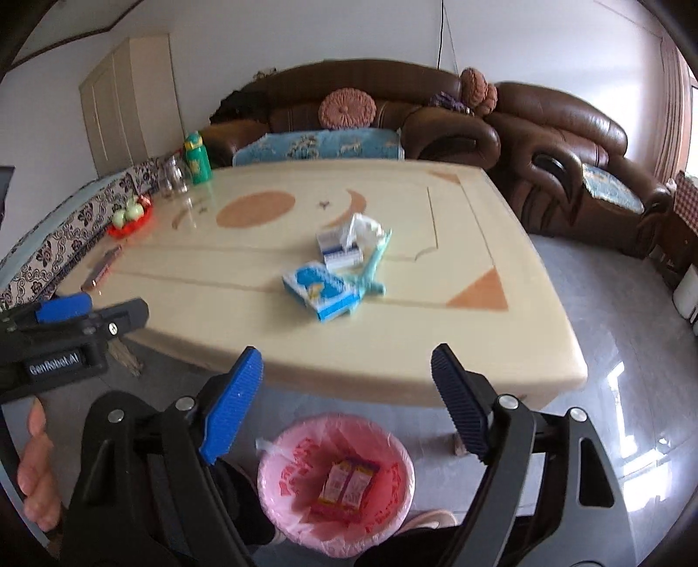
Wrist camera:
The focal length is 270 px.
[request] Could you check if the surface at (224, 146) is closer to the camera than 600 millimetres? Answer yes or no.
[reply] No.
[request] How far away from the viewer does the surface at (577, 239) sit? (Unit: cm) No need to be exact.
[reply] 120 centimetres.
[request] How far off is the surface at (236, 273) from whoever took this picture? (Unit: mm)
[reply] 436 millimetres.
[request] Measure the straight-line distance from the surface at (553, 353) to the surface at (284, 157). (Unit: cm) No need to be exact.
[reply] 138 centimetres.
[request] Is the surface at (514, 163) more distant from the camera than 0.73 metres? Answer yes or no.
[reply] Yes.
